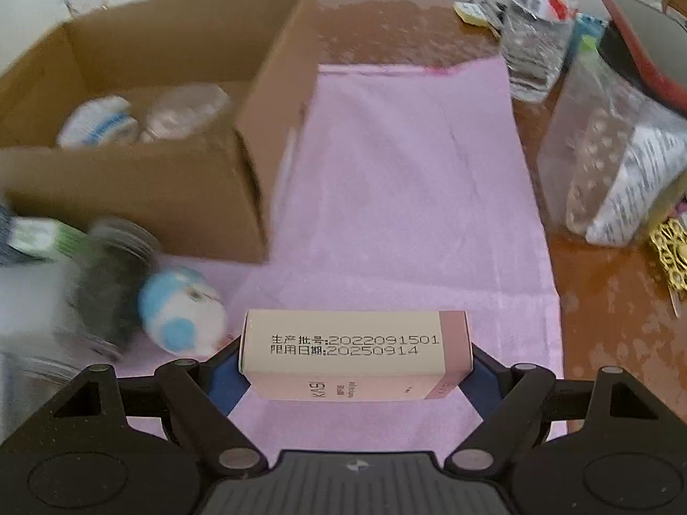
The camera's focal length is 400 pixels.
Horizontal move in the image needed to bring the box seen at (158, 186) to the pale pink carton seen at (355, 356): right.
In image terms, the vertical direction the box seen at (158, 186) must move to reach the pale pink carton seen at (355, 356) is down.
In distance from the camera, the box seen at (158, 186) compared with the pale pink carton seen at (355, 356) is farther.
